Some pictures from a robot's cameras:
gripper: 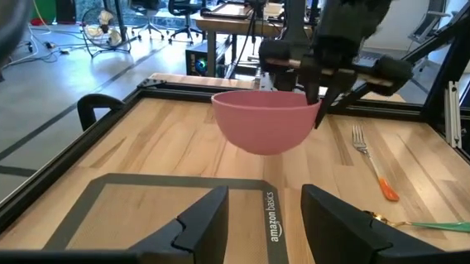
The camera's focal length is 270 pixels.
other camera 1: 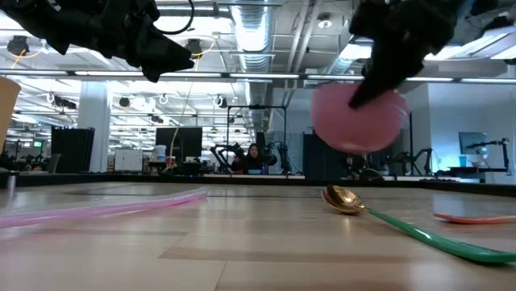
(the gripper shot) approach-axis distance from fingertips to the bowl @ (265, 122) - 21.5 cm.
